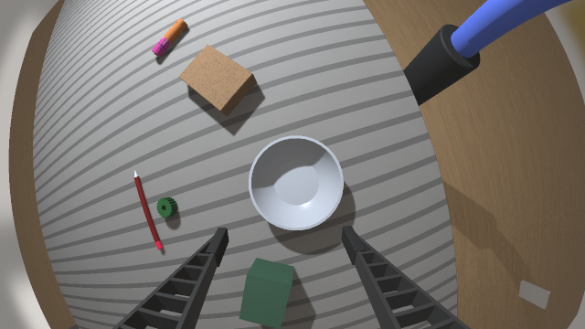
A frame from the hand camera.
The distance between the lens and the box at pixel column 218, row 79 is 25.1 cm.
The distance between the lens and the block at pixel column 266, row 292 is 20.9 cm.
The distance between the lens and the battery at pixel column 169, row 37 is 27.2 cm.
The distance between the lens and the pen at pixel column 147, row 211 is 26.6 cm.
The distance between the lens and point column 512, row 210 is 103.4 cm.
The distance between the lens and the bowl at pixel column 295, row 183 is 26.2 cm.
